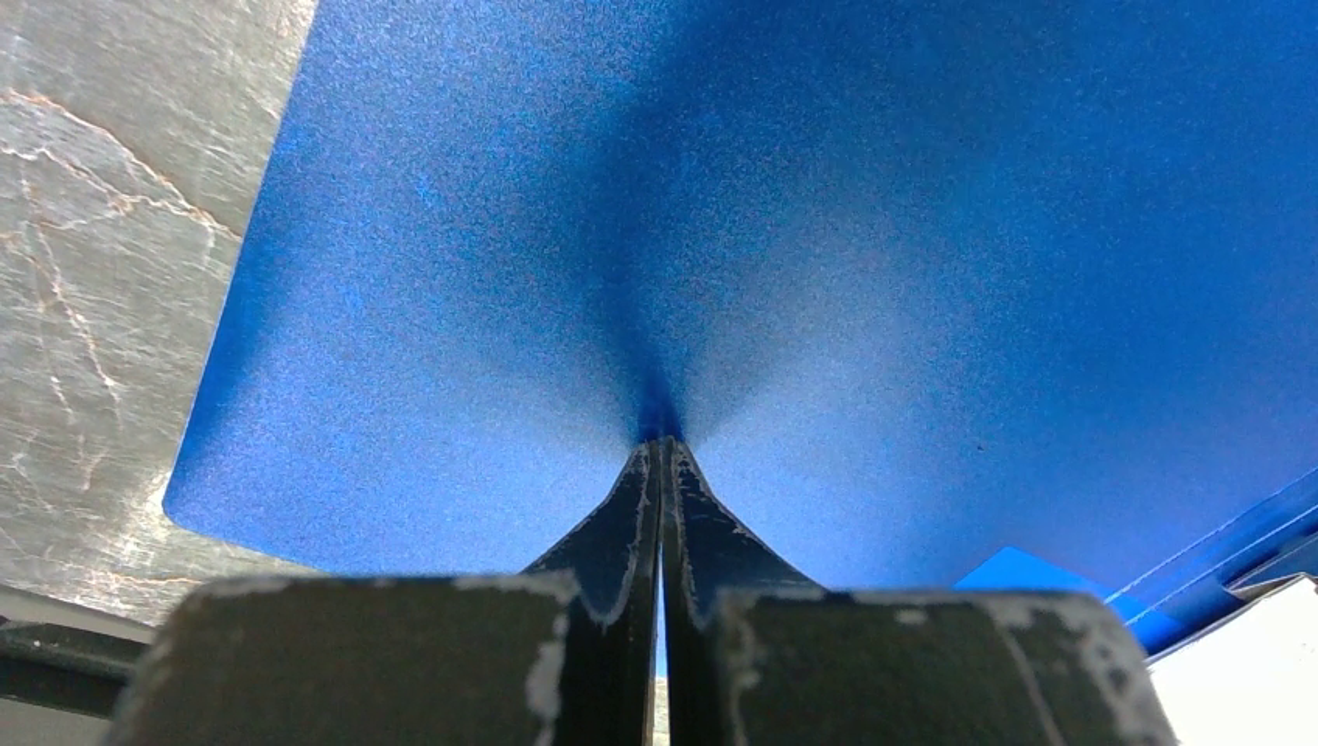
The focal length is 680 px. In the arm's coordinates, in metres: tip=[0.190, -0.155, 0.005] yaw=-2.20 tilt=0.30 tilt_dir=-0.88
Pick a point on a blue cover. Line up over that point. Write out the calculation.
Blue cover: pixel (899, 237)
Going straight down, the gripper lands at: (660, 453)
Gap right in the picture ≈ 0.045 m
Gap up in the picture ≈ 0.050 m
Picture right, in the arm's axes = (cos(yaw), sin(yaw)) = (cos(-2.20), sin(-2.20)) = (-0.589, -0.808)
Picture up, in the arm's axes = (-sin(yaw), cos(yaw)) = (0.808, -0.589)
Move = gap right × picture right + gap up × picture up = 0.045 × (-0.589, -0.808) + 0.050 × (0.808, -0.589) = (0.014, -0.066) m
Target = tip + move = (0.190, -0.155) + (0.014, -0.066) = (0.204, -0.221) m
Length of the move = √(0.014² + (-0.066)²) = 0.067 m
Lined up before moving (within 0.02 m)? 0.067 ≥ 0.02, so no
